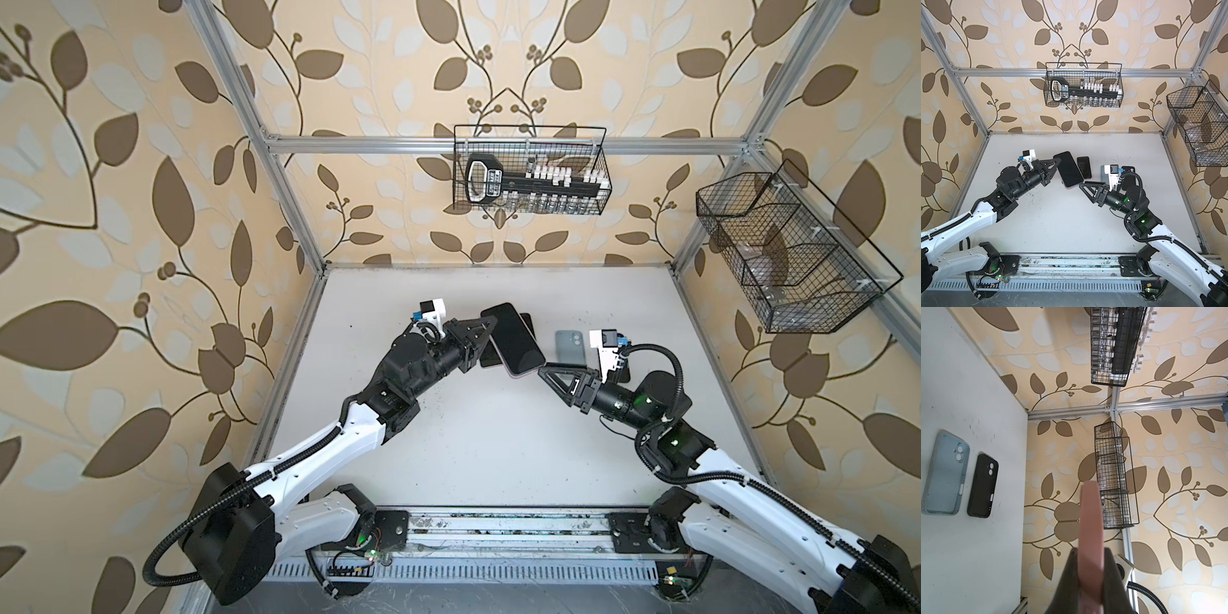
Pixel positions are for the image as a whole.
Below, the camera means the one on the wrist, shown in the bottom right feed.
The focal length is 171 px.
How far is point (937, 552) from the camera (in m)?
0.318
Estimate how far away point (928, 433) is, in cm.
31.9
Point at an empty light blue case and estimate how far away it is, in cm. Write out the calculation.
Location: (946, 471)
Edge pixels: (928, 470), (965, 477)
Size in the image = √((965 - 928)² + (477 - 470)²) = 38 px
Real size ≈ 7.3 cm
Distance from the camera = focal length · real size / size in the image = 171 · 7.3 / 38 = 32.9 cm
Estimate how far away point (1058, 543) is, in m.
0.712
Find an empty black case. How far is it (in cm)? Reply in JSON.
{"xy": [983, 486], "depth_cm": 45.1}
